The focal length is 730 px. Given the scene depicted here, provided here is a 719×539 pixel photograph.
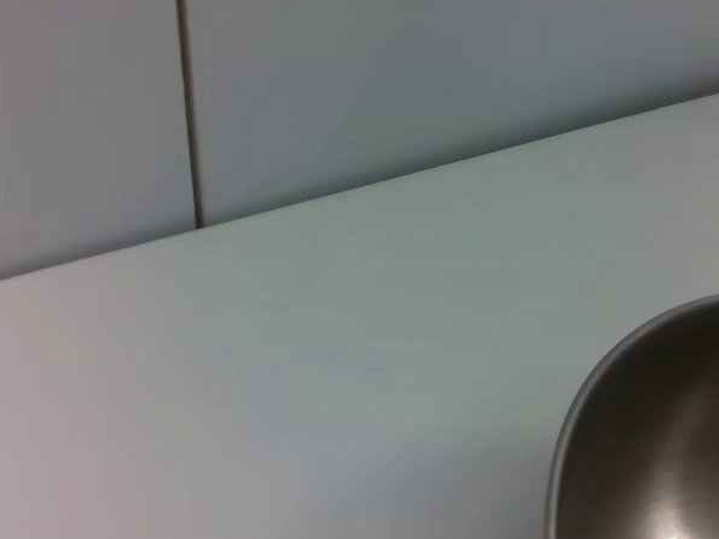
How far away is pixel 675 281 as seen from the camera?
0.375 m

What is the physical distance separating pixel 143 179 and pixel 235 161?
4.5 cm

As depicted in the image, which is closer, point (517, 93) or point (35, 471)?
point (35, 471)

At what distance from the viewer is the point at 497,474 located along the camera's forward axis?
28.8 cm

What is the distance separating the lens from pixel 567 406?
314 millimetres

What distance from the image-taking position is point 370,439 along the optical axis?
29.4 cm

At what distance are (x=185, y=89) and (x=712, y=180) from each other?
0.309m

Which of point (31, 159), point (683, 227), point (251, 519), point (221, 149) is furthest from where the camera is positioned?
point (683, 227)

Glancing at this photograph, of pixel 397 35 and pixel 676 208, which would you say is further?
pixel 676 208

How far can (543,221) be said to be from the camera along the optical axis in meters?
0.398

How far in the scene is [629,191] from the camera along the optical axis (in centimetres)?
42.3

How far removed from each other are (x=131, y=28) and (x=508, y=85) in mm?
215

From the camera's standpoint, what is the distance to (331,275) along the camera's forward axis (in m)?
0.355

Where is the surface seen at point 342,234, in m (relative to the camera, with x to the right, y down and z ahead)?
(-0.009, -0.018, 0.375)

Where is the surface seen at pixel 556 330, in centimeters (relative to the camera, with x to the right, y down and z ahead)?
(9.2, 2.9, 34.4)

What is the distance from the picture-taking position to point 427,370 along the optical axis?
321 mm

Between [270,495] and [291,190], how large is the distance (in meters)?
0.173

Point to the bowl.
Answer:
(666, 450)
